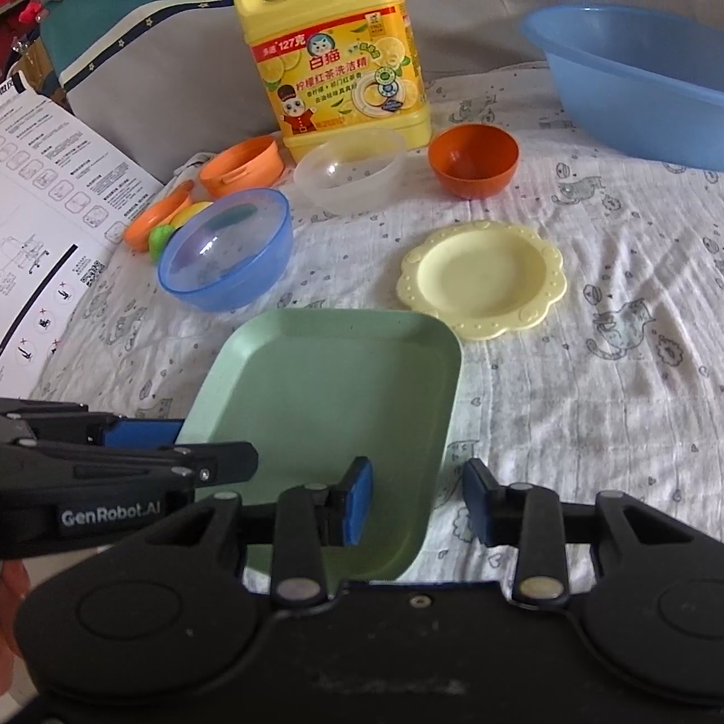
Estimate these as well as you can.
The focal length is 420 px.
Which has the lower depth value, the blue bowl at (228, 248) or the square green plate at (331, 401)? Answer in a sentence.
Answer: Of the square green plate at (331, 401) and the blue bowl at (228, 248), the one nearer the lens is the square green plate.
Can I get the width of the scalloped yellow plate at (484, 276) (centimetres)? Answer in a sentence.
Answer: Side to side, the width of the scalloped yellow plate at (484, 276) is about 9.8 cm.
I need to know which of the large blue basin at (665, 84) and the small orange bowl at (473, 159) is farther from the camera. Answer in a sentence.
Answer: Of the large blue basin at (665, 84) and the small orange bowl at (473, 159), the one farther from the camera is the small orange bowl.
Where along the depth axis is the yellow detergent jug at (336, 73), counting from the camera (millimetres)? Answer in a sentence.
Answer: From where the picture was taken, the yellow detergent jug at (336, 73) is about 289 mm away.
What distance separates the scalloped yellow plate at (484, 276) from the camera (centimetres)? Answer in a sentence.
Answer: The scalloped yellow plate at (484, 276) has a depth from the camera of 23.7 cm.
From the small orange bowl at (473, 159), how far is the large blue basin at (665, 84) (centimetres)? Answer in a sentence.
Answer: The real-world distance between the small orange bowl at (473, 159) and the large blue basin at (665, 84) is approximately 16.0 cm.
